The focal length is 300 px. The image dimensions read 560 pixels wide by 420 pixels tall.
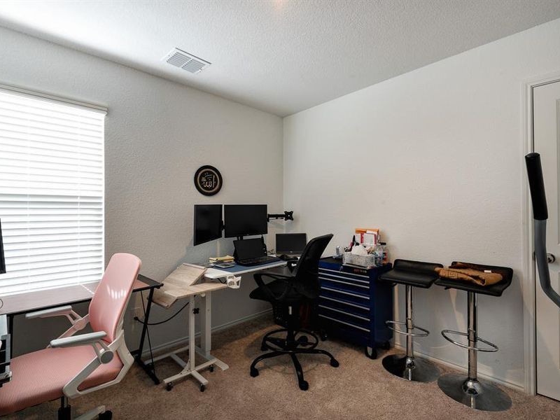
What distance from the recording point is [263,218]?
11.7ft

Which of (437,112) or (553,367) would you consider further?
(437,112)

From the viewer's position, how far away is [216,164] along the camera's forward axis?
134 inches

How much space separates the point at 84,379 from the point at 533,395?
9.67ft

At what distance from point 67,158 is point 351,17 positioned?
8.09 feet

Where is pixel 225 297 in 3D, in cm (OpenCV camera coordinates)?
(-63, 102, 348)

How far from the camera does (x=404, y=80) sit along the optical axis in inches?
116

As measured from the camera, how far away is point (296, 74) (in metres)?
2.93

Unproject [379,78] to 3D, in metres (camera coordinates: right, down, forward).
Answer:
(1.02, -1.34, 3.04)

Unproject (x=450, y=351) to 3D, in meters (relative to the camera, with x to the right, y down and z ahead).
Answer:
(1.50, 1.24, 2.63)

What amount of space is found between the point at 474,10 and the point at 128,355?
3075mm

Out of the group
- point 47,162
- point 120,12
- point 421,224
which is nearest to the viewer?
point 120,12

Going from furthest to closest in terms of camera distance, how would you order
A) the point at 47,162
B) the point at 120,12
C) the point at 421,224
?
1. the point at 421,224
2. the point at 47,162
3. the point at 120,12

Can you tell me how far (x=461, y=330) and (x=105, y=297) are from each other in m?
2.77

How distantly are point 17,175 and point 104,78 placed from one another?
1.06 meters

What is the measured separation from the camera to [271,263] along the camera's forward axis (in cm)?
310

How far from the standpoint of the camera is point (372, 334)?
2.72 metres

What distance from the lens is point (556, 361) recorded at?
6.94ft

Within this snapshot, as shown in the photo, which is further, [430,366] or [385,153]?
[385,153]

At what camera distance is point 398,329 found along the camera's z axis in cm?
294

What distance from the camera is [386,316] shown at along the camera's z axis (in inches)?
114

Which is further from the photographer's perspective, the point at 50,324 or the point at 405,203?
the point at 405,203

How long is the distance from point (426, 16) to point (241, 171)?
2352 millimetres
